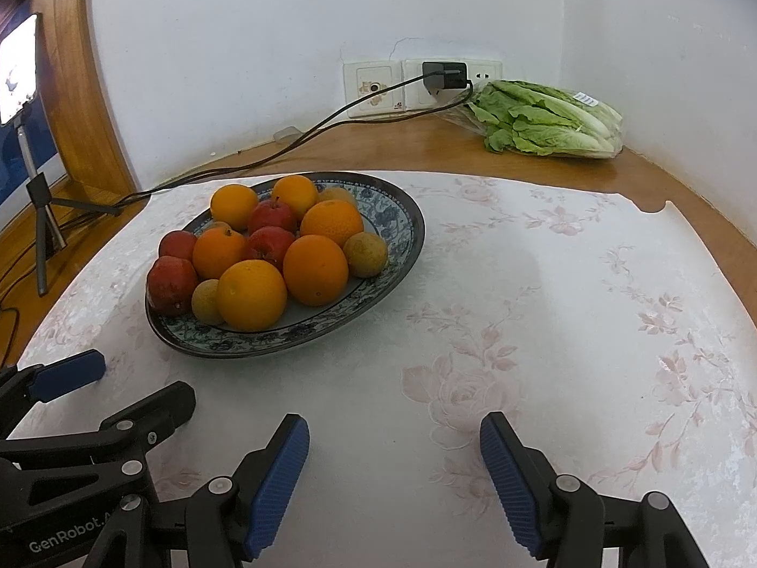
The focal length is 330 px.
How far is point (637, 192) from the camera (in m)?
0.277
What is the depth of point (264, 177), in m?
0.291
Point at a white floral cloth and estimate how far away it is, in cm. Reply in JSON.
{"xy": [582, 315], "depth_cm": 15.7}
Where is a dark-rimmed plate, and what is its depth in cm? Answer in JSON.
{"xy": [390, 213], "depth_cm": 20.3}
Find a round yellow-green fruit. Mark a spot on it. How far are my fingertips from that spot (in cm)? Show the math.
Where the fingertips would meet: pixel (401, 424), depth: about 12.9 cm
Round yellow-green fruit: pixel (366, 252), depth: about 15.6 cm
Ahead = object depth - fingertip depth = 15.6 - 12.9 = 2.7 cm
Right of the fingertips: about -1.7 cm
Down from the fingertips: about -7.5 cm
Distance = sqrt(ahead^2 + right^2 + down^2) = sqrt(2.7^2 + (-1.7)^2 + (-7.5)^2) = 8.2 cm
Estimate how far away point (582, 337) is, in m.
0.148
